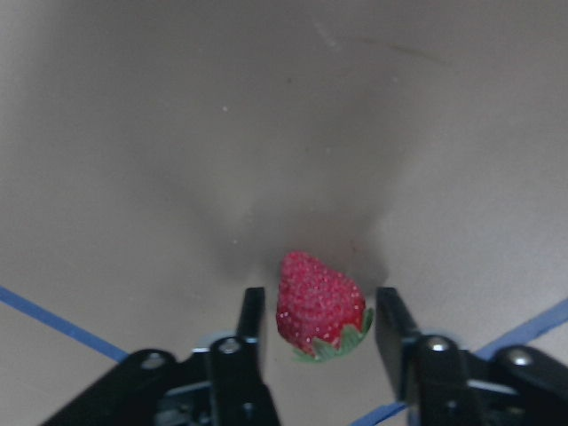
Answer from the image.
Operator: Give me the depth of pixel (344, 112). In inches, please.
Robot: Somewhere near 4.7 inches.
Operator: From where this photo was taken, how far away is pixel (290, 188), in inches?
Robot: Somewhere near 5.3 inches.
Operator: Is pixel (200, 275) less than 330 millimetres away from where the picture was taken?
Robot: Yes
